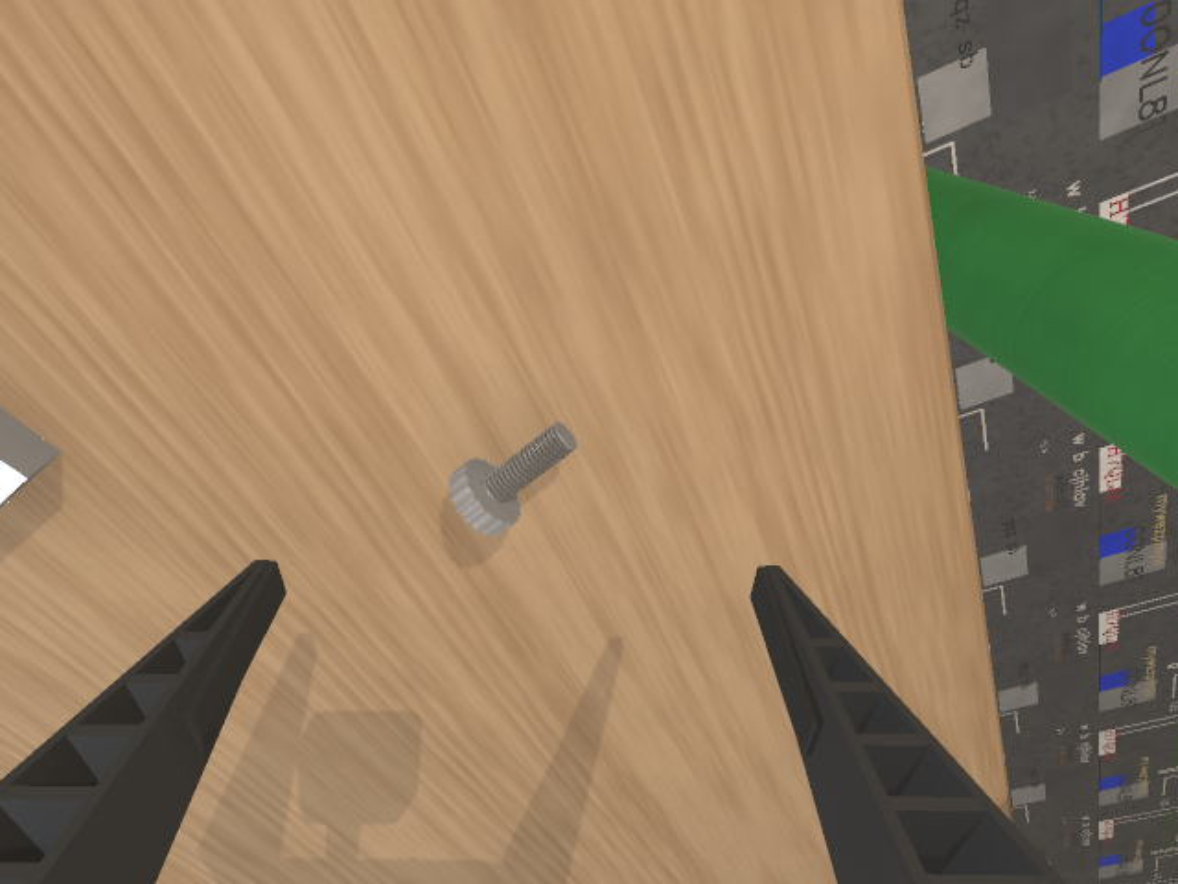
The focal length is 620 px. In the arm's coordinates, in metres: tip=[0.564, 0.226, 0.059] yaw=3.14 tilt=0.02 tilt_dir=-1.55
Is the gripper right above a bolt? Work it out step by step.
Bolt: pixel (496, 488)
Where the gripper would land: (527, 472)
Offset right in the picture ≈ -0.010 m
Offset up in the picture ≈ -0.005 m
Picture right, in the arm's axes = (cos(yaw), sin(yaw)) = (cos(3.14), sin(3.14)) = (-1.000, 0.002)
Picture up, in the arm's axes = (-sin(yaw), cos(yaw)) = (-0.002, -1.000)
Move = offset right * picture right + offset up * picture up = -0.010 * (-1.000, 0.002) + (-0.005) * (-0.002, -1.000) = (0.010, 0.005) m
New position = tip + move = (0.564, 0.226) + (0.010, 0.005) = (0.574, 0.231) m
Distance to move = sqrt(0.010^2 + 0.005^2) = 0.011 m
Lined up (within 0.02 m)? 0.011 < 0.02, so yes
